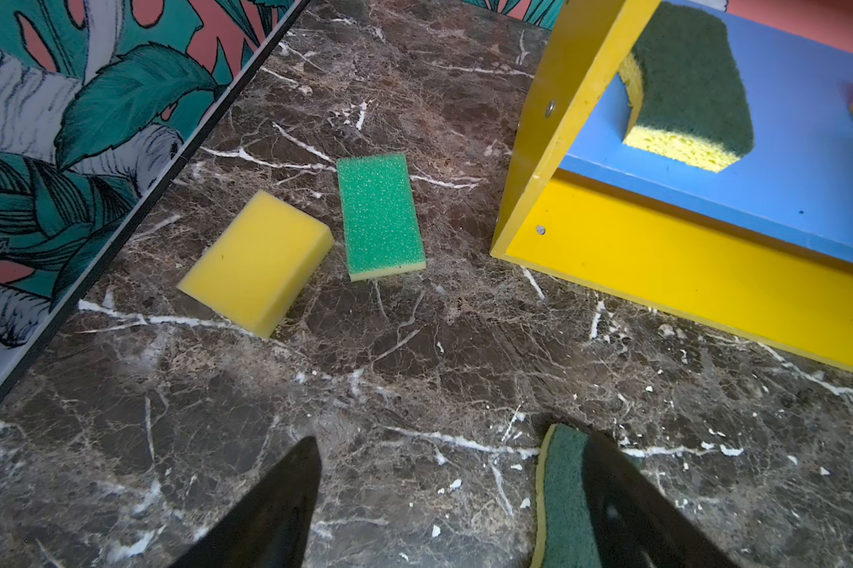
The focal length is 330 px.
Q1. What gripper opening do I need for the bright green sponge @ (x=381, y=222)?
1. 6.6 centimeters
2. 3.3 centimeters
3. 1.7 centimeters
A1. 1

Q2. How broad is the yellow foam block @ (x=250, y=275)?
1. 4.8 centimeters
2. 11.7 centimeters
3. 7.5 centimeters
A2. 3

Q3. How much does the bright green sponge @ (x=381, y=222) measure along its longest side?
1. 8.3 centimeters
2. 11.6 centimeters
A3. 2

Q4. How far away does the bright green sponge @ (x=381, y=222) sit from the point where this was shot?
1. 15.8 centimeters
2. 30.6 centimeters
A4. 2

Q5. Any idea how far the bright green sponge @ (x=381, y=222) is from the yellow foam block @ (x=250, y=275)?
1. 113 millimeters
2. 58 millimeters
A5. 1

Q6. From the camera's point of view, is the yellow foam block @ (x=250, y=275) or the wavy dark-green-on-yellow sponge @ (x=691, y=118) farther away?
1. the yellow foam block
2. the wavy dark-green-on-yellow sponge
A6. 1

